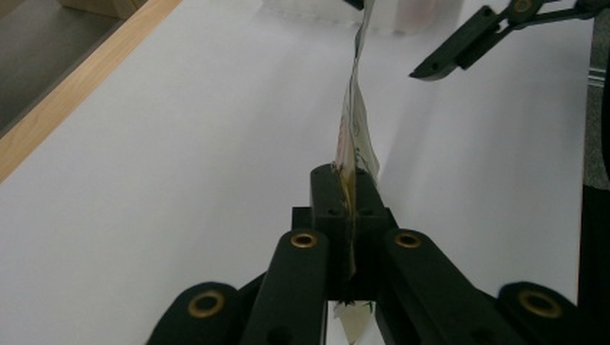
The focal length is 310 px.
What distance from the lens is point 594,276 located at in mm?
220

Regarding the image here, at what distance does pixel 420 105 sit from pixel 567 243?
16.0cm

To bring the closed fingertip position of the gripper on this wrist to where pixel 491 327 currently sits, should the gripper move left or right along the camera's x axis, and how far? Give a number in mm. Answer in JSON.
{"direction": "right", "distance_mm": 20}

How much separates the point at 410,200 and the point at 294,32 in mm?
248

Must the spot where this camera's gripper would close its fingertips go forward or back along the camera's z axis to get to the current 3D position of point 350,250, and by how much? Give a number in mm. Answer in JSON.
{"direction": "back", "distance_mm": 31}

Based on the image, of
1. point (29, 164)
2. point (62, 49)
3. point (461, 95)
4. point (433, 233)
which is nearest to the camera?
point (433, 233)

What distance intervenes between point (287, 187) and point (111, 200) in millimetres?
166

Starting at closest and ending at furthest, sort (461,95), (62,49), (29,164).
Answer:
(461,95), (29,164), (62,49)

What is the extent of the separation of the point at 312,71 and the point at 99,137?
23.9 centimetres

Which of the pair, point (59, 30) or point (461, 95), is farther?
point (59, 30)

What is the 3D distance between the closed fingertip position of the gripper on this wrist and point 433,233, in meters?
0.16

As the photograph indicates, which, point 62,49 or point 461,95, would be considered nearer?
point 461,95

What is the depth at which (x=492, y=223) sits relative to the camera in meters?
0.24

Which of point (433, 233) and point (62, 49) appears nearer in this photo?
point (433, 233)

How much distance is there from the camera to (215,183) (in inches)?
11.25

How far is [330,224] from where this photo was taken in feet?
0.27

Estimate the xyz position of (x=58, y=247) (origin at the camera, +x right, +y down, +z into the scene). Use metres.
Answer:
(-0.218, 0.066, 0.272)

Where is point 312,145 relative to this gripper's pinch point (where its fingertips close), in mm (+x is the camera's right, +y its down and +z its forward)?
(-3, -33, 179)

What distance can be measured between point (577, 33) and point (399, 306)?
401 millimetres

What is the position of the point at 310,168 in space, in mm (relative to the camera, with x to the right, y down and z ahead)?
(4, -3, 281)

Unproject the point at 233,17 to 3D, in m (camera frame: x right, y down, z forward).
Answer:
(-0.093, -0.202, 0.405)

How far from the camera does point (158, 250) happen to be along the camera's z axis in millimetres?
260

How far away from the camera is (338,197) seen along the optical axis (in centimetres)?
9.2

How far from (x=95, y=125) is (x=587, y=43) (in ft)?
1.71

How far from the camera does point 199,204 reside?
0.908 ft

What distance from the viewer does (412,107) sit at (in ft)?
0.99

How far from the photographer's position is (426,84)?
1.025 feet
